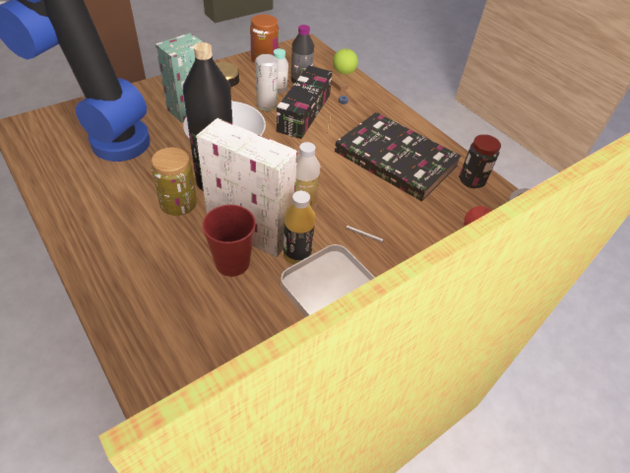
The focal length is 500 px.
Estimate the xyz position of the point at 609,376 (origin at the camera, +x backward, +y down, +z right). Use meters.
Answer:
(-1.775, 0.502, 1.056)

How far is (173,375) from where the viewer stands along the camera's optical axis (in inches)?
31.07

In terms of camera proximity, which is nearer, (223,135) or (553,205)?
(553,205)

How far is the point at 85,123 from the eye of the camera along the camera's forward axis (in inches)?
41.91

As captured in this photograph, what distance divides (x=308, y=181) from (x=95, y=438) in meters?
1.111

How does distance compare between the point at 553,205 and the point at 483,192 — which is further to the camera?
the point at 483,192

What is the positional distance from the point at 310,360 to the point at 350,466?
611mm

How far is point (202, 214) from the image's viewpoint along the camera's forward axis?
102.3cm

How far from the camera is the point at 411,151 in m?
1.162

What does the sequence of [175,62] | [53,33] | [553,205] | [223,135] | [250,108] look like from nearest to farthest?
[553,205]
[223,135]
[53,33]
[175,62]
[250,108]

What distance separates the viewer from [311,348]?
44.2 cm

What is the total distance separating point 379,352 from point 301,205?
1.137ft

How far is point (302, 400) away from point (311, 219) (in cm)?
40.9

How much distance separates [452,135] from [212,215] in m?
2.065

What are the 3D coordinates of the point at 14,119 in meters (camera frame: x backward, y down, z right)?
(-1.181, -0.278, -0.717)

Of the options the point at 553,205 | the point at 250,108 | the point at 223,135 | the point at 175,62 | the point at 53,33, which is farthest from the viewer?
the point at 250,108

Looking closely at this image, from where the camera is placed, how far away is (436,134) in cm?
126.3

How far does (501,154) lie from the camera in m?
2.584

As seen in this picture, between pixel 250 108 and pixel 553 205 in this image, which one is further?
pixel 250 108

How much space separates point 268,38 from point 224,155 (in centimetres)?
65.5

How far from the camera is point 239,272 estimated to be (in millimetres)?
920

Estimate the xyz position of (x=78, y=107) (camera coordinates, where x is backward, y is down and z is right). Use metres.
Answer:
(-1.037, -0.269, -0.496)

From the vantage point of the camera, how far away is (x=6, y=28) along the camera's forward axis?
0.913 metres
